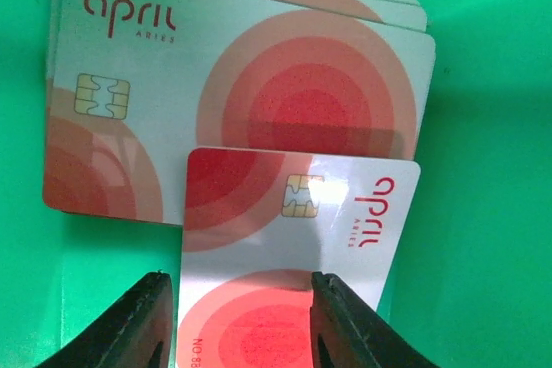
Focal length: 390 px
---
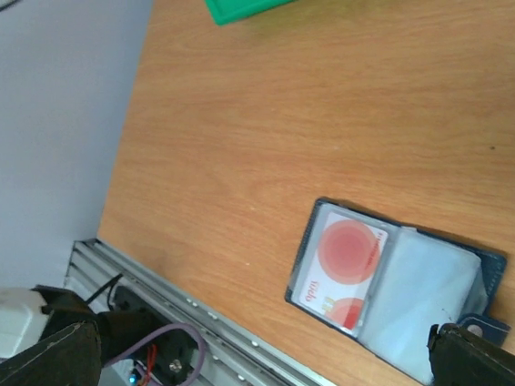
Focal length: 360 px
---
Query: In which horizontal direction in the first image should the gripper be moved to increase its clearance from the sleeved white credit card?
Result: right
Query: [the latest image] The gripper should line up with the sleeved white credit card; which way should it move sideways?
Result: right
